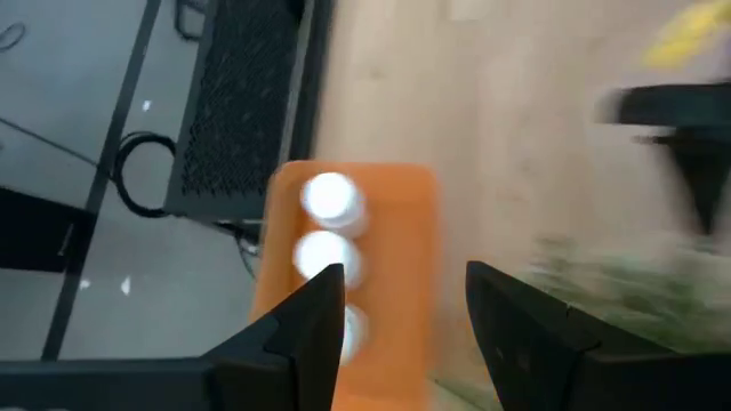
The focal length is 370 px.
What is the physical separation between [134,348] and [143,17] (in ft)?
4.438

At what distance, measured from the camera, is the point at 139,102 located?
1455mm

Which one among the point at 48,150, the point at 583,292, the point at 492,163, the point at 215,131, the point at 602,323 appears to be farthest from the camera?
the point at 48,150

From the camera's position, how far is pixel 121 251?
129.7 cm

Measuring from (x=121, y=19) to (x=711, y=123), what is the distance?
2.041 meters

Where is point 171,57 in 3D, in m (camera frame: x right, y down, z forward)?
(-0.797, -0.618, 1.486)

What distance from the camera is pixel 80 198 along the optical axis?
138.5cm

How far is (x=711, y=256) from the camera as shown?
0.281 meters

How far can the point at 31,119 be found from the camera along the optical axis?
5.011ft

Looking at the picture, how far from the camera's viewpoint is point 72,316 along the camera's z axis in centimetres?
126.0

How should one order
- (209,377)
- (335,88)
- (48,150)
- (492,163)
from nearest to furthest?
(209,377)
(492,163)
(335,88)
(48,150)

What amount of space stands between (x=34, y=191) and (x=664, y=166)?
1913 millimetres

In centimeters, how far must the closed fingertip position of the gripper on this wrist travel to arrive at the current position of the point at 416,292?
20.8

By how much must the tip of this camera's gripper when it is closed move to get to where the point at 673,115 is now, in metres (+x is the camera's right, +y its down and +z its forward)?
(0.144, -0.067, 0.075)

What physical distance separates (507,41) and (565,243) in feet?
0.663

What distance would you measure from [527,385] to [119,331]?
4.850 feet

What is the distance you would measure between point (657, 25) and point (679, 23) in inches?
0.70

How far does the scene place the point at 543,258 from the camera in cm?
30.0

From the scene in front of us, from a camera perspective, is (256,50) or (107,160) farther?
(107,160)

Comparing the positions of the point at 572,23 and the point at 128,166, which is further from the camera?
the point at 128,166

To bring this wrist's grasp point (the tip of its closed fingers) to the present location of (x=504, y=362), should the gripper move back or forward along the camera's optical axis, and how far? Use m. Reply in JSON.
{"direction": "back", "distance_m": 0.027}

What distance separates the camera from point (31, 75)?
159.5cm

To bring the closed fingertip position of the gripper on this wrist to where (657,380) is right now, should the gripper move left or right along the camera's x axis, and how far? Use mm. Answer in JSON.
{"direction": "right", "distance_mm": 24}

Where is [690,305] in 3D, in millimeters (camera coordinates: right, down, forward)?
(238, 70, 270)

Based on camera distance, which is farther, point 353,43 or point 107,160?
point 107,160

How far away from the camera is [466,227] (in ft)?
1.039

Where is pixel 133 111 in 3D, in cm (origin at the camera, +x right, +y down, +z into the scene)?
(-93.3, -39.1, 145.2)
